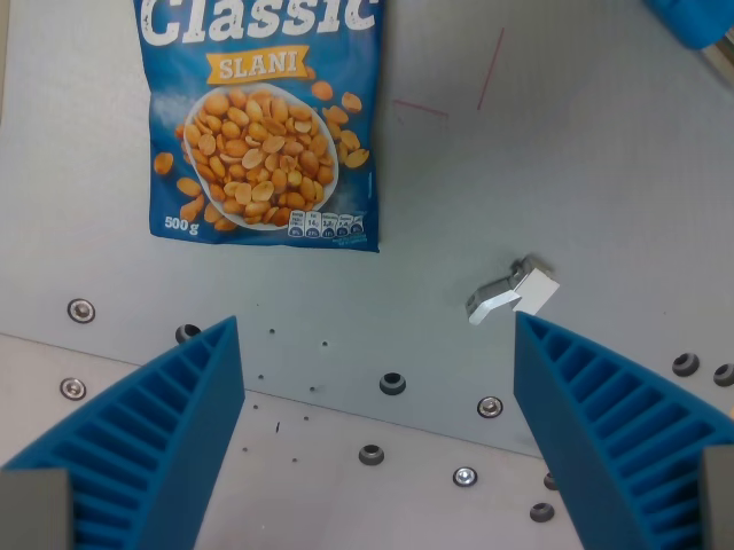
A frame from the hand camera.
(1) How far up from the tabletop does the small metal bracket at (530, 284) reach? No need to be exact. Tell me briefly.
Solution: It's 1 in tall.
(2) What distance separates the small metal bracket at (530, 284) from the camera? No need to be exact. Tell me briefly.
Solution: Roughly 17 in.
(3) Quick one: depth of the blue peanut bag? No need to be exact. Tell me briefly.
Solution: About 15 in.
